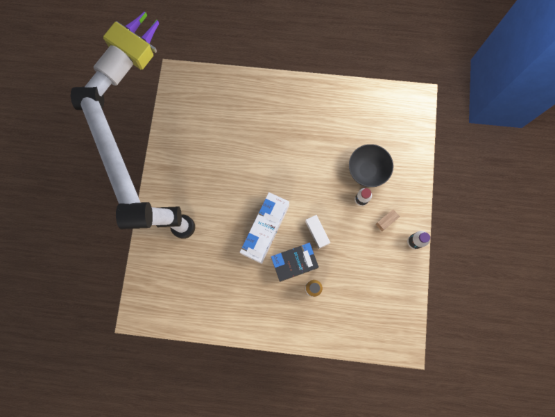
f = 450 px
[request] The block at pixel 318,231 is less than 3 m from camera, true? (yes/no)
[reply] Yes.
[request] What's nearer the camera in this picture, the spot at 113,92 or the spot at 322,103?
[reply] spot at 322,103
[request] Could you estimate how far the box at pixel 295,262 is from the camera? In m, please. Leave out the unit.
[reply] 1.36
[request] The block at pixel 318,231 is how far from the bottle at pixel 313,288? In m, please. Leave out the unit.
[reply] 0.19
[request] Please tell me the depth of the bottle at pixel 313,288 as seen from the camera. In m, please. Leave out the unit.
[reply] 1.29
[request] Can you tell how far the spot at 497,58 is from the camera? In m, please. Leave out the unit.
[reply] 2.14
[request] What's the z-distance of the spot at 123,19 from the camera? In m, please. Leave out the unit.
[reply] 2.60
